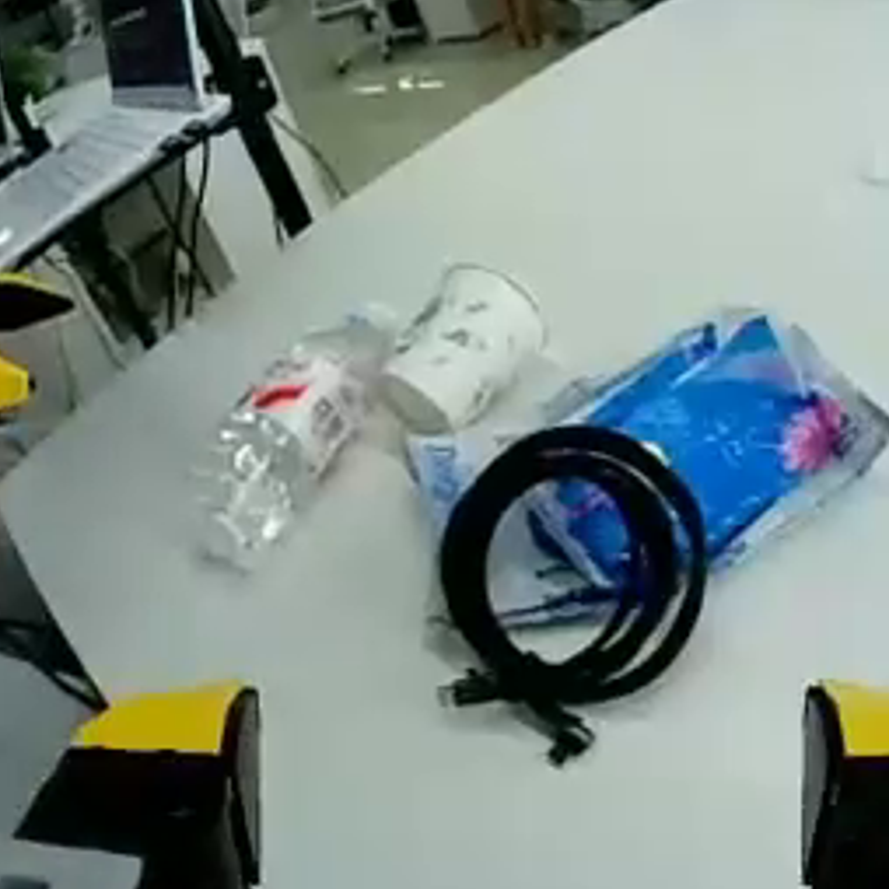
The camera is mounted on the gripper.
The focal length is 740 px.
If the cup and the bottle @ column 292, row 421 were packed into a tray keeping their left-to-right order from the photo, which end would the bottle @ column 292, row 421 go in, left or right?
Left
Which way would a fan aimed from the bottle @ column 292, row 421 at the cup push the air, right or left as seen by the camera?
Right
